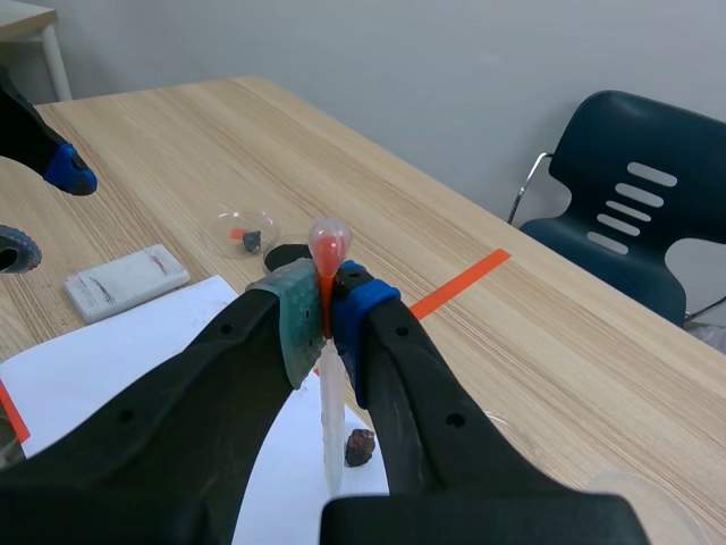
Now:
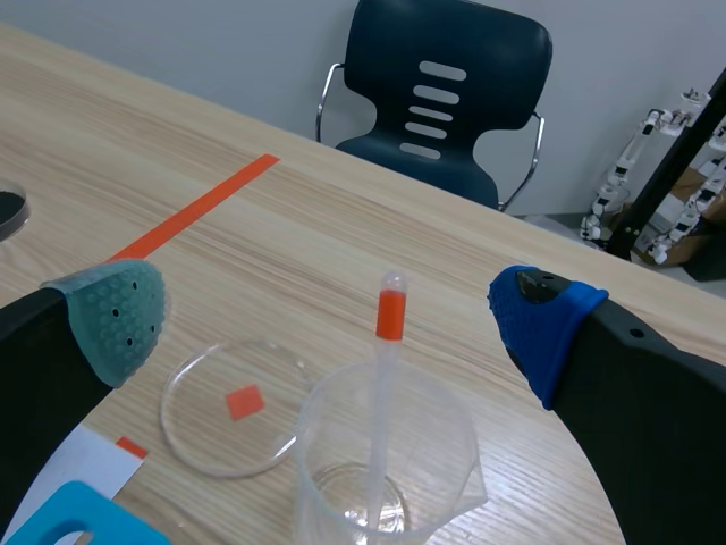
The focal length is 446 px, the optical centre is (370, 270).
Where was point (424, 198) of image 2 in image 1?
[637, 317]
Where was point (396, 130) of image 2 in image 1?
[587, 219]
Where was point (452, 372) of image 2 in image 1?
[657, 491]
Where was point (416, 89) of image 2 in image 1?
[619, 186]
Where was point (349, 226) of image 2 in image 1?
[570, 331]
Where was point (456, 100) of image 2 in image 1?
[660, 204]
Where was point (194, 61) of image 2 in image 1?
[416, 131]
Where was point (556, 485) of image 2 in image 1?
out of view
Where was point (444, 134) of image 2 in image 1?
[637, 232]
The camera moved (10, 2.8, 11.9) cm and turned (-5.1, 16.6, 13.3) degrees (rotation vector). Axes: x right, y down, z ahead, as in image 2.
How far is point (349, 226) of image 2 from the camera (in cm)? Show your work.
Match in image 1: (570, 331)
Lens distortion: small
With the camera's turn undone = (570, 331) rotated by (5.1, -16.6, -13.3) degrees = (433, 258)
Disparity in x = 433 - 349 = 84 px
Pixels from centre = 433 - 370 = 63 px
Depth = (focal length * move right - pixels from centre * move ahead) / disparity = (446 * 10 - 63 * 11.9) / 84 = (4460 - 749.7) / 84 = 3710.3 / 84 = 44.2 cm
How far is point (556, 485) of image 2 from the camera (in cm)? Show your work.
Match in image 1: out of view, so can't triangulate
Estimated depth: about 28.1 cm
